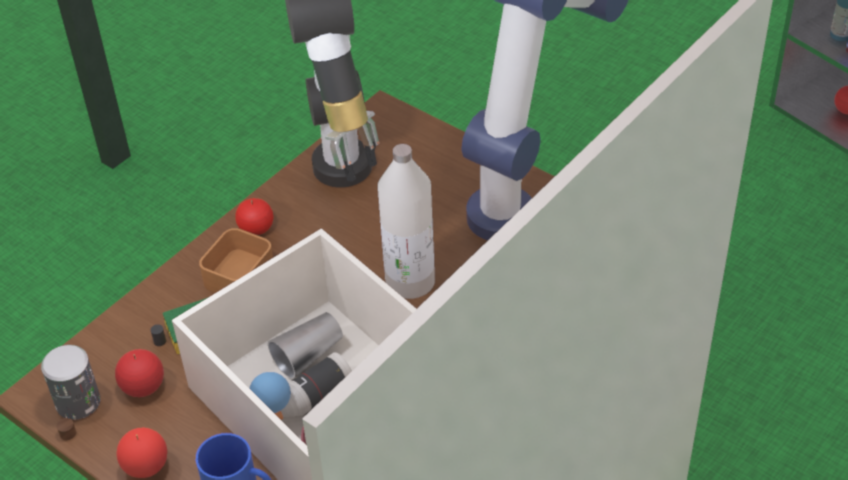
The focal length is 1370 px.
The can at [71, 382] is how far from the camera?
A: 54 cm B: 27 cm C: 219 cm D: 109 cm
C
How much distance separates the camera from point [320, 263]?
A: 234 cm B: 148 cm
A
Please give distance of point [356, 91] from the can at [71, 382].
A: 44 cm B: 65 cm
B
Compute the depth of the cylinder at [158, 335] in camera coordinates.
A: 130 cm B: 234 cm
B
So how far away from us is the bottle at [315, 385] in this picture?
A: 49 cm B: 23 cm C: 105 cm D: 222 cm
D
Point [356, 91] — depth?
A: 478 cm B: 1037 cm C: 220 cm
C
Quick one: depth of point [137, 476]?
A: 214 cm B: 101 cm C: 454 cm
A
Depth reading at point [381, 318]?
A: 227 cm B: 147 cm C: 541 cm D: 351 cm
A
